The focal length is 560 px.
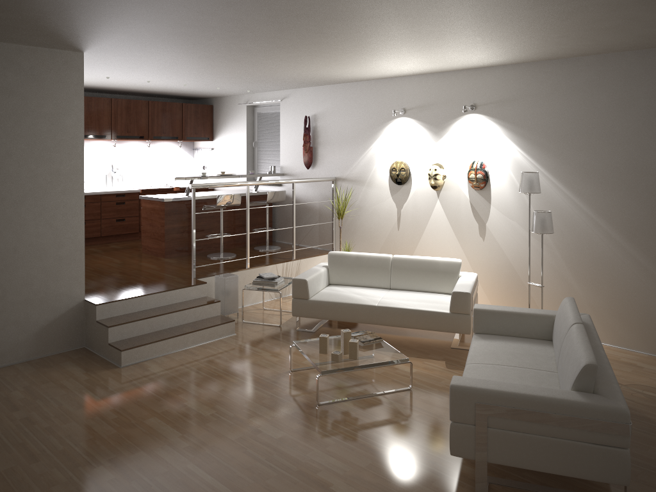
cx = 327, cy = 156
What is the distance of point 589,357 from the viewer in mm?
3076

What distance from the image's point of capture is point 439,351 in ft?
17.2

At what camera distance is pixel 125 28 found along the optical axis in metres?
4.27

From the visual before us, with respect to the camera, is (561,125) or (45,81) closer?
(45,81)

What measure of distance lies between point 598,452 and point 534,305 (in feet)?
10.3

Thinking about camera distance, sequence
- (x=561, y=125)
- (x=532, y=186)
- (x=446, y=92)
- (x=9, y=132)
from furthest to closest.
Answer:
(x=446, y=92)
(x=561, y=125)
(x=532, y=186)
(x=9, y=132)

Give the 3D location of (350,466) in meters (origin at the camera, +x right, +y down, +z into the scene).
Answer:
(0.13, 1.84, 3.32)

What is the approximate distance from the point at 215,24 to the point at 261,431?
286 centimetres

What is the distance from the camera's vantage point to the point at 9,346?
4.89 m

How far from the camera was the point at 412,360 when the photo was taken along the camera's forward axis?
5.00m

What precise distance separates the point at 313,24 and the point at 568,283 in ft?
12.2

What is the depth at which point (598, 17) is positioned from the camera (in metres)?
3.92

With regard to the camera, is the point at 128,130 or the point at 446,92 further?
the point at 128,130

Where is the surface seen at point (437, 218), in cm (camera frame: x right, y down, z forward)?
(131, 74, 671)

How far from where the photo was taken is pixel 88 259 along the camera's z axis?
23.9 ft

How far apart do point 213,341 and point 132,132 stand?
4.45 metres

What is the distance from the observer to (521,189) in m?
5.34

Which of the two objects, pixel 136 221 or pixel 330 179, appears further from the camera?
pixel 136 221

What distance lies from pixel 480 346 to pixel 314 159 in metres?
4.38

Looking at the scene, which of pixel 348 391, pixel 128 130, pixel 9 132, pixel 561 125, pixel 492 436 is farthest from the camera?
pixel 128 130

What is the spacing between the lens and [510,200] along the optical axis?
19.9 ft

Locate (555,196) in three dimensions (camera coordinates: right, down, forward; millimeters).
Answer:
(2324, 409, 5724)

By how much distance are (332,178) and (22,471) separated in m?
5.13
